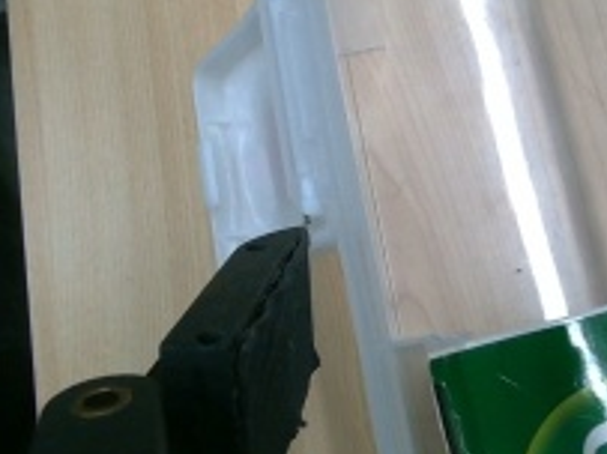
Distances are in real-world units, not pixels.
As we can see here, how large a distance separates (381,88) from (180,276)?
0.334 feet

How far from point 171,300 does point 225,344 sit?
0.175m

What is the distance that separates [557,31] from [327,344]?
151 millimetres

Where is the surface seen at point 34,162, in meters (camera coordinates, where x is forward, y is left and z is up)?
(0.265, 0.097, 0.024)

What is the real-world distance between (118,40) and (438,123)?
130 millimetres

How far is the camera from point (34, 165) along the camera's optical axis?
26.5cm

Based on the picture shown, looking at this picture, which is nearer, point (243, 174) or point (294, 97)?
point (294, 97)

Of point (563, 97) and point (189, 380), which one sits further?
point (563, 97)

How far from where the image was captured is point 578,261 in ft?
0.724

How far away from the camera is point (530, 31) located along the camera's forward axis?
0.246m

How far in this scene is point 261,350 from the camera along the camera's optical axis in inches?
3.04

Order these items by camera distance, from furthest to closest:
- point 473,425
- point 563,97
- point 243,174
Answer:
point 563,97 > point 243,174 > point 473,425

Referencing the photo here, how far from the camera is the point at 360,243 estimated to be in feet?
0.464

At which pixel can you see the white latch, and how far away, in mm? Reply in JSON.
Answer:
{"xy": [252, 159], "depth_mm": 188}

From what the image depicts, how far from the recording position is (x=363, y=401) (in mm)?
223

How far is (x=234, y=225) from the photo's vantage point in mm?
187

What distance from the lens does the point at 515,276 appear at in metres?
0.223

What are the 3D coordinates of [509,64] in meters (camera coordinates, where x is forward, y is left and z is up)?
(0.244, -0.080, 0.064)
